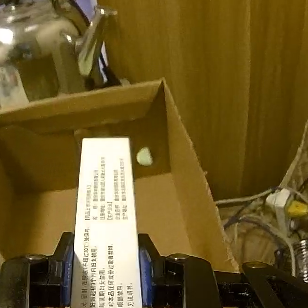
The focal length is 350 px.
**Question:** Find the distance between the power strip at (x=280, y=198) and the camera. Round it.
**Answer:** 73 cm.

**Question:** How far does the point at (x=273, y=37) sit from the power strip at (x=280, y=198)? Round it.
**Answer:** 34 cm.

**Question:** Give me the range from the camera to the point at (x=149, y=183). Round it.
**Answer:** 44 cm.

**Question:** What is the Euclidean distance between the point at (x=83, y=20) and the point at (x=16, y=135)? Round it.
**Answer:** 22 cm.

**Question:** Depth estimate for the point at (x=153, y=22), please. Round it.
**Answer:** 64 cm.

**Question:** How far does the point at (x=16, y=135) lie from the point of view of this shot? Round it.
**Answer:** 38 cm.

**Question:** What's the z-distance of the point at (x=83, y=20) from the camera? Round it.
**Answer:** 50 cm.

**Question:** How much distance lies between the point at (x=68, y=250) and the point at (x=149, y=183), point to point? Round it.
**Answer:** 32 cm.

